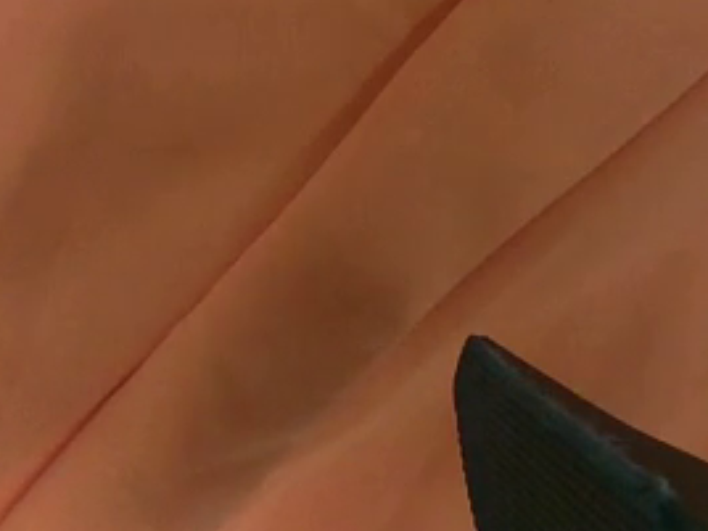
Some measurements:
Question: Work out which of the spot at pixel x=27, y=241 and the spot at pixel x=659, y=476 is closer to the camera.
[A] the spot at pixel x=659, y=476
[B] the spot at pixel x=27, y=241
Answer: [A]

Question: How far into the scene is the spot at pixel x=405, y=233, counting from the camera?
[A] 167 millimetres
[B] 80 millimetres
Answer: [A]

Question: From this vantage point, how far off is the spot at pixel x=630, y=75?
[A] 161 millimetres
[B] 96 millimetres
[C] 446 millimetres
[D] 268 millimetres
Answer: [A]

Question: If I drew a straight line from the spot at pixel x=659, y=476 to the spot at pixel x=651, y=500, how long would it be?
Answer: 6 millimetres.

